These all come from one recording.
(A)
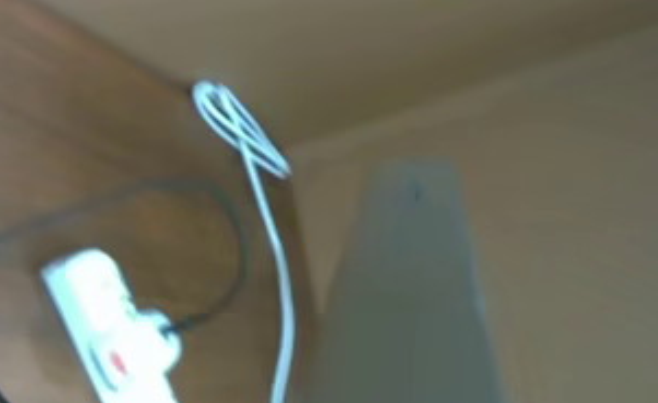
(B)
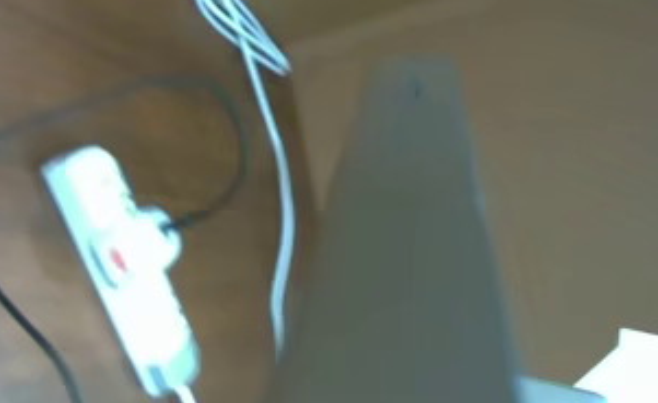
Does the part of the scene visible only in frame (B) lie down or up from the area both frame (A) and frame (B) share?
down
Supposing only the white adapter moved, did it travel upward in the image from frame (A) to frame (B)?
yes
